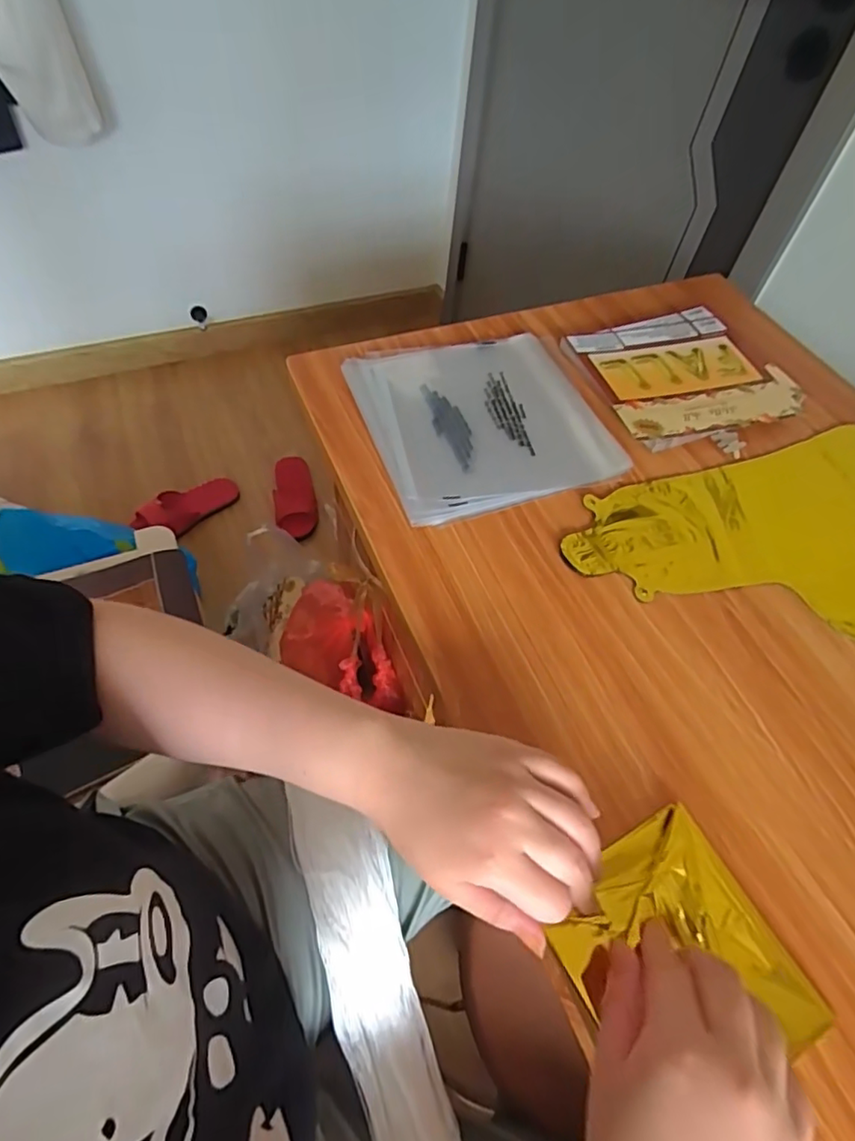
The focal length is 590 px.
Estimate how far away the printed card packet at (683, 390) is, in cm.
59.5
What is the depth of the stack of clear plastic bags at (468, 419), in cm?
54.8
